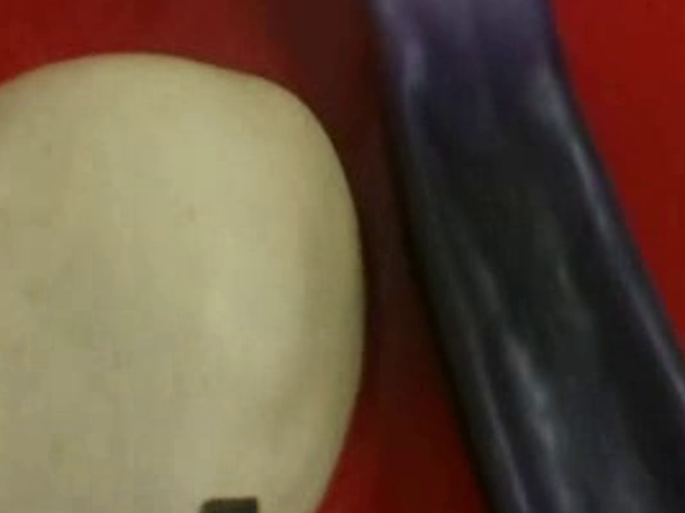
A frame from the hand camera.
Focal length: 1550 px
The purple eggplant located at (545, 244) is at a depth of 246 mm.
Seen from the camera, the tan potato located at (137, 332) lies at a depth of 214 mm.
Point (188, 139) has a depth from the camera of 220 mm.
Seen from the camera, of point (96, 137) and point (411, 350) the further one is point (411, 350).
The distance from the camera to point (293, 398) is 221 mm.
